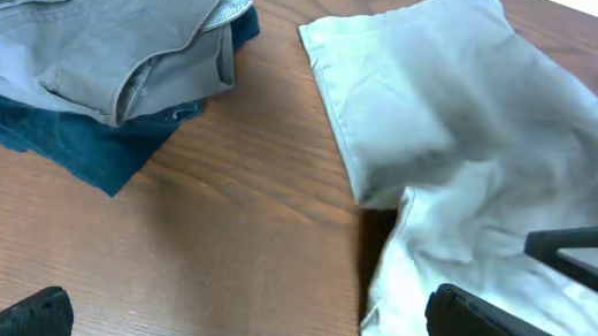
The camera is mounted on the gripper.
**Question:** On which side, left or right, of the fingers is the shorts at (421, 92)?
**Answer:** right

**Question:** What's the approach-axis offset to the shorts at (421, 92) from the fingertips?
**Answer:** 31.0 centimeters

